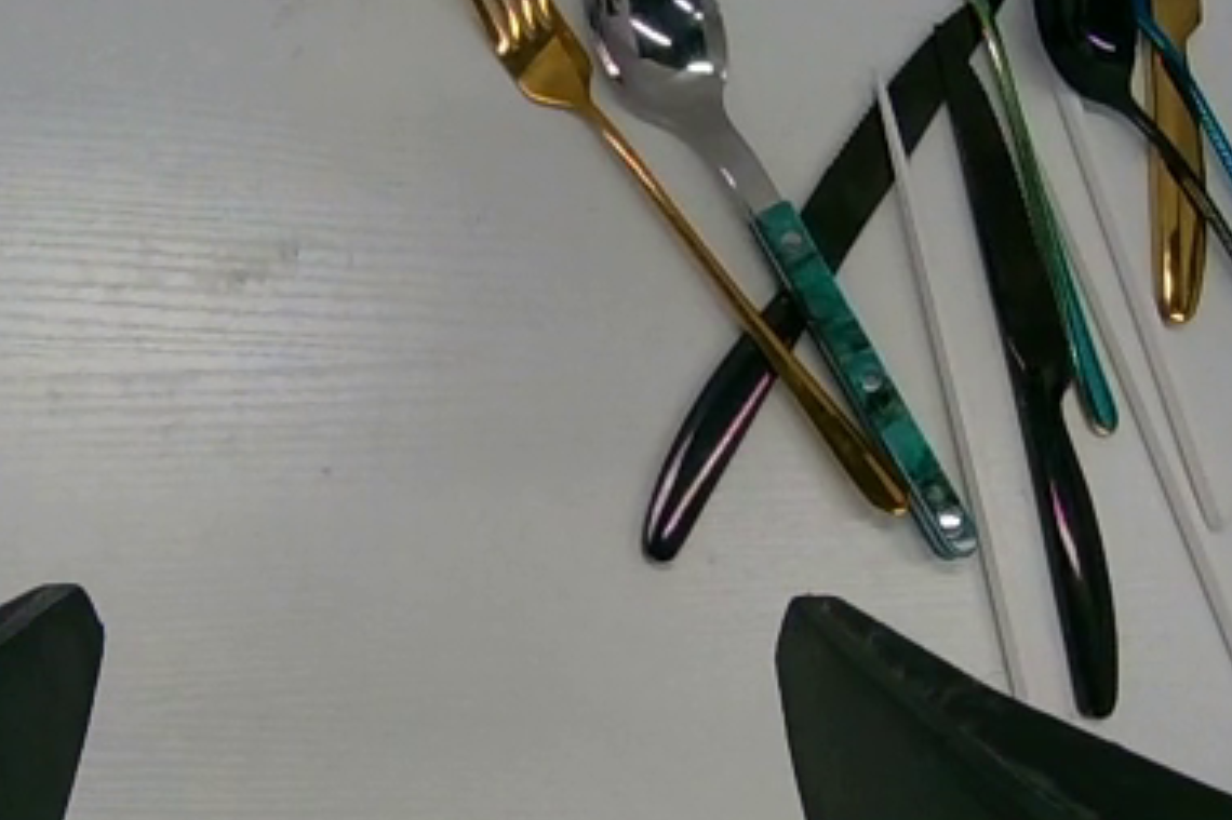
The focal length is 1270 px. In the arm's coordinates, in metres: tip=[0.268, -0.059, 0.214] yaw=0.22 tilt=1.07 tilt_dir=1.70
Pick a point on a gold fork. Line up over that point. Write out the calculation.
Gold fork: at (675, 215)
Going straight down, the gripper lands at: (344, 664)
Gap right in the image ≈ 0.093 m
Gap up in the image ≈ 0.130 m
Image right, in the arm's axes = (cos(yaw), sin(yaw)) = (cos(0.22), sin(0.22)) = (0.976, 0.218)
Image up, in the arm's axes = (-sin(yaw), cos(yaw)) = (-0.218, 0.976)
Move = gap right * image right + gap up * image up = 0.093 * (0.976, 0.218) + 0.130 * (-0.218, 0.976) = (0.062, 0.147) m
Target = tip + move = (0.268, -0.059) + (0.062, 0.147) = (0.330, 0.088) m
Length of the move = sqrt(0.062^2 + 0.147^2) = 0.160 m
Lined up to begin with (within 0.02 m)? 0.160 >= 0.02, so no
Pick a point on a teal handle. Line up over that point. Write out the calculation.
Teal handle: at (825, 309)
Going straight down, the gripper lands at: (344, 664)
Gap right in the image ≈ 0.133 m
Gap up in the image ≈ 0.100 m
Image right, in the arm's axes = (cos(yaw), sin(yaw)) = (cos(0.22), sin(0.22)) = (0.976, 0.218)
Image up, in the arm's axes = (-sin(yaw), cos(yaw)) = (-0.218, 0.976)
Move = gap right * image right + gap up * image up = 0.133 * (0.976, 0.218) + 0.100 * (-0.218, 0.976) = (0.108, 0.127) m
Target = tip + move = (0.268, -0.059) + (0.108, 0.127) = (0.376, 0.068) m
Length of the move = sqrt(0.108^2 + 0.127^2) = 0.167 m
Lined up to begin with (within 0.02 m)? 0.167 >= 0.02, so no
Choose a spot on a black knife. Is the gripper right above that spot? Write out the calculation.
Black knife: at (1048, 390)
Going straight down, the gripper lands at: (344, 664)
Gap right in the image ≈ 0.208 m
Gap up in the image ≈ 0.083 m
Image right, in the arm's axes = (cos(yaw), sin(yaw)) = (cos(0.22), sin(0.22)) = (0.976, 0.218)
Image up, in the arm's axes = (-sin(yaw), cos(yaw)) = (-0.218, 0.976)
Move = gap right * image right + gap up * image up = 0.208 * (0.976, 0.218) + 0.083 * (-0.218, 0.976) = (0.185, 0.126) m
Target = tip + move = (0.268, -0.059) + (0.185, 0.126) = (0.453, 0.067) m
Length of the move = sqrt(0.185^2 + 0.126^2) = 0.224 m
Lined up (within 0.02 m)? 0.224 >= 0.02, so no
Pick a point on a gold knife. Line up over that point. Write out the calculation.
Gold knife: at (1162, 1)
Going straight down, the gripper lands at: (344, 664)
Gap right in the image ≈ 0.258 m
Gap up in the image ≈ 0.213 m
Image right, in the arm's axes = (cos(yaw), sin(yaw)) = (cos(0.22), sin(0.22)) = (0.976, 0.218)
Image up, in the arm's axes = (-sin(yaw), cos(yaw)) = (-0.218, 0.976)
Move = gap right * image right + gap up * image up = 0.258 * (0.976, 0.218) + 0.213 * (-0.218, 0.976) = (0.205, 0.264) m
Target = tip + move = (0.268, -0.059) + (0.205, 0.264) = (0.473, 0.205) m
Length of the move = sqrt(0.205^2 + 0.264^2) = 0.334 m
Lined up to begin with (within 0.02 m)? 0.334 >= 0.02, so no
